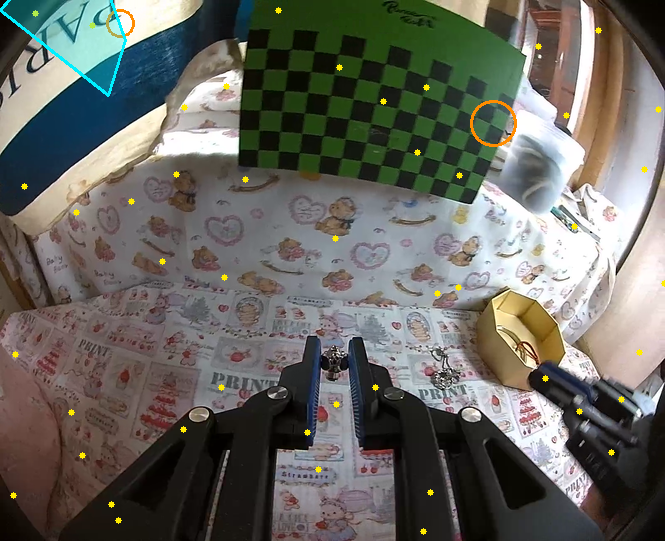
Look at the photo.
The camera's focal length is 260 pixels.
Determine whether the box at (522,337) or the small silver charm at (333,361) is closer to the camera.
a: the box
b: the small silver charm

b: the small silver charm

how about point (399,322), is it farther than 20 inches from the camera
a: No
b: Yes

a: No

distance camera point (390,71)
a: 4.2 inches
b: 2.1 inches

a: 4.2 inches

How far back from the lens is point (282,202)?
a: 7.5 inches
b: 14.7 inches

a: 7.5 inches

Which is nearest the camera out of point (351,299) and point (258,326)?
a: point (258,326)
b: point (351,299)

a: point (258,326)

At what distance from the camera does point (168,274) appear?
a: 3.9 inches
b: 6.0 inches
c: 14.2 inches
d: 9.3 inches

d: 9.3 inches

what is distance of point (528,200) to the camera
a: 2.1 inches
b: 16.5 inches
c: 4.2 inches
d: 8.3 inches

d: 8.3 inches

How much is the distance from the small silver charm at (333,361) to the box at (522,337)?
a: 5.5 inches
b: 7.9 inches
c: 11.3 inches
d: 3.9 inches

c: 11.3 inches

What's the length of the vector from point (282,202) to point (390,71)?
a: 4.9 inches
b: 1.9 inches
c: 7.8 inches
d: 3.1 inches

a: 4.9 inches

